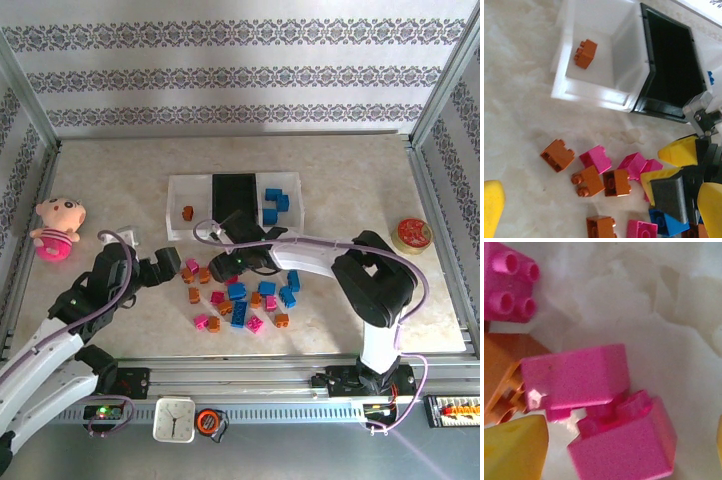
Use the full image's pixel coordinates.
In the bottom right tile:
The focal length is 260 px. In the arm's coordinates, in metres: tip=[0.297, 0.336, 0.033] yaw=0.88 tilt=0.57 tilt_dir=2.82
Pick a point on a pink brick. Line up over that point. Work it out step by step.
Pink brick: at (621, 446)
Going straight down, the gripper lands at: (633, 428)
Gap right in the picture ≈ -0.002 m
Gap up in the picture ≈ -0.004 m
Picture right, in the arm's axes = (cos(yaw), sin(yaw)) = (cos(0.88), sin(0.88)) = (0.637, 0.771)
Picture up, in the arm's axes = (-sin(yaw), cos(yaw)) = (-0.771, 0.637)
Move = gap right × picture right + gap up × picture up = -0.002 × (0.637, 0.771) + (-0.004) × (-0.771, 0.637) = (0.002, -0.004) m
New position = tip + move = (0.297, 0.336) + (0.002, -0.004) = (0.299, 0.332) m
Length of the move = √(0.002² + (-0.004)²) = 0.004 m
Lined up before moving (within 0.02 m)? 0.004 < 0.02, so yes
